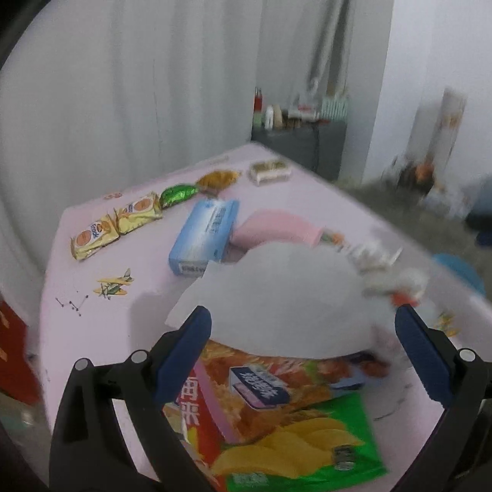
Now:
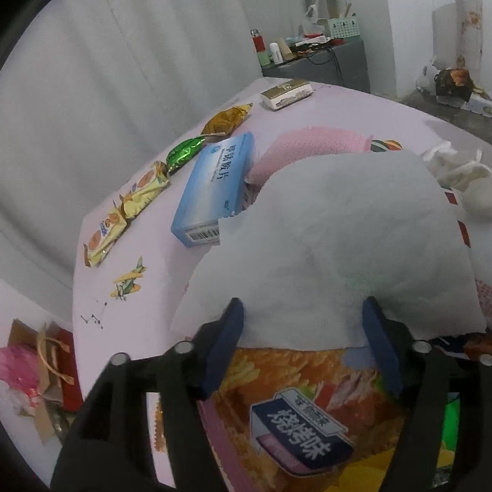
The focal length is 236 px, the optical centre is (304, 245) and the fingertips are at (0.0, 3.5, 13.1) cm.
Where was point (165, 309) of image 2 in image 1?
[150, 315]
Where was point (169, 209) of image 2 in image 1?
[162, 239]
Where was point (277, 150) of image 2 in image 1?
[254, 224]
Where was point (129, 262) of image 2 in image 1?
[116, 269]
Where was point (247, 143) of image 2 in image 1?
[234, 210]
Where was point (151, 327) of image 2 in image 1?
[133, 326]
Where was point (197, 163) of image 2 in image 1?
[193, 212]
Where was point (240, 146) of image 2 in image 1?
[229, 211]
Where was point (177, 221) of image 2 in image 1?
[175, 253]
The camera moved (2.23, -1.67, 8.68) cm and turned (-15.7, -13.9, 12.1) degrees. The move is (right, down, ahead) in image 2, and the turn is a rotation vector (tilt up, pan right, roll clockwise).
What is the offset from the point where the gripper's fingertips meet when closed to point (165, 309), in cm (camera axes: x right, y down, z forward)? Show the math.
Same point in image 1: (150, 315)
Lens distortion: too large to triangulate
Depth ~ 18.0 cm
Right of the camera ~ -12.4 cm
Down from the camera ~ 5.8 cm
Offset = (right, down, depth) - fingertips = (-12.4, 5.8, 18.0) - (0.0, 3.5, 13.1) = (-12.4, 2.3, 4.9) cm
Is that point where the fingertips would close? no
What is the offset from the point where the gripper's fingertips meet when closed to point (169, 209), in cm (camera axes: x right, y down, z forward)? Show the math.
Same point in image 1: (162, 239)
Lens distortion: too large to triangulate
Depth ~ 25.6 cm
Right of the camera ~ -16.7 cm
Down from the camera ~ -4.5 cm
Offset = (right, down, depth) - fingertips = (-16.7, -4.5, 25.6) - (0.0, 3.5, 13.1) = (-16.7, -8.0, 12.5) cm
Is that point where the fingertips would close? no
